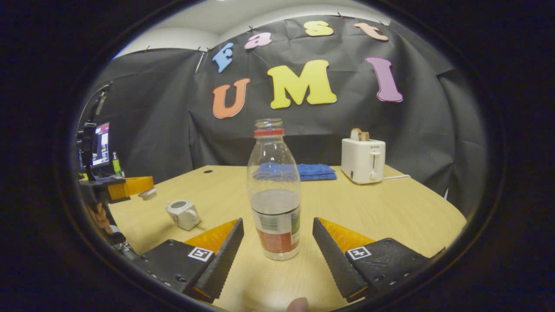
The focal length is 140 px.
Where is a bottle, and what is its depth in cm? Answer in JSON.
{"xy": [272, 171], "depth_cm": 13.2}
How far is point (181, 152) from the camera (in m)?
0.986
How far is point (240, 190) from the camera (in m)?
0.479
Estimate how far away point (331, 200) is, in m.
0.356
